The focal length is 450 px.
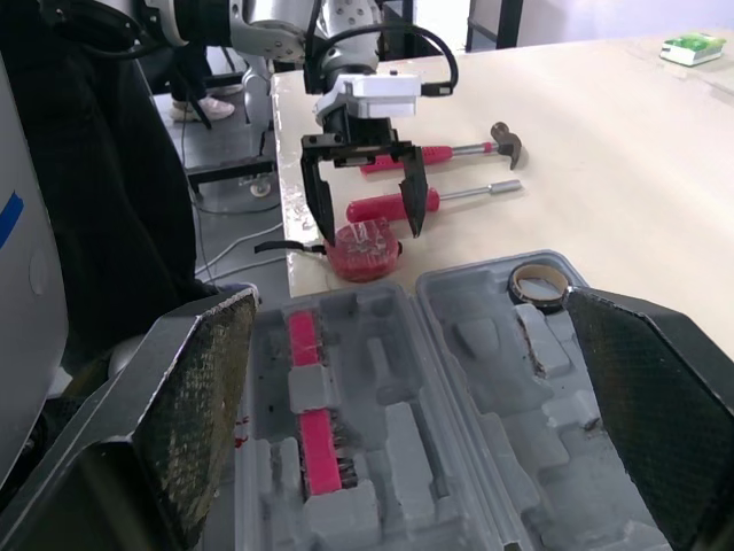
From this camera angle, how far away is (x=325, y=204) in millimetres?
345

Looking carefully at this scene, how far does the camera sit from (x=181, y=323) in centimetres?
7.1

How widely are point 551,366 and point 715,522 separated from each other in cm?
22.8

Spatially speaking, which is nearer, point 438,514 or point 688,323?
point 688,323

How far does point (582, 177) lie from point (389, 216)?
9.01 inches

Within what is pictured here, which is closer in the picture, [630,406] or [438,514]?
[630,406]

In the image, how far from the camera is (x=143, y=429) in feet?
0.183

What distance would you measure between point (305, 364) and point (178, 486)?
0.213 m

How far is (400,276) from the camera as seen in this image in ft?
1.211

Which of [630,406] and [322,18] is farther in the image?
[322,18]

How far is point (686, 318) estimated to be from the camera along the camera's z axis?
0.071 metres

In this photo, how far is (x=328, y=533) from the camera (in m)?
0.212

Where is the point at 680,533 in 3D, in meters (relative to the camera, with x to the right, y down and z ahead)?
(0.046, 0.038, 0.065)

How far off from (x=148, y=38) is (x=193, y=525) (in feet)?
1.307

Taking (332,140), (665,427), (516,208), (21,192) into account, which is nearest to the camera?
(665,427)

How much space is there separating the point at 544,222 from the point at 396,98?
0.197 m

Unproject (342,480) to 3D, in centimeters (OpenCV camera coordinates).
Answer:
(-1.3, 10.5, 22.9)

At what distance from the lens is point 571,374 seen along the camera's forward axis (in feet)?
0.922

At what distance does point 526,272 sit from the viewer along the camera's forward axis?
338 millimetres

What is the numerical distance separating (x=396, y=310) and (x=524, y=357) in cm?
9.0

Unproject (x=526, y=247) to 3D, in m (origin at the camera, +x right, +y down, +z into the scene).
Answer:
(0.139, -0.025, 0.391)

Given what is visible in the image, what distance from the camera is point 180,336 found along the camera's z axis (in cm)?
6.7

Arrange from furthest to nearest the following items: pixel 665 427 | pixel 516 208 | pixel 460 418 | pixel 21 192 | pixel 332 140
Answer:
pixel 516 208 → pixel 332 140 → pixel 460 418 → pixel 21 192 → pixel 665 427
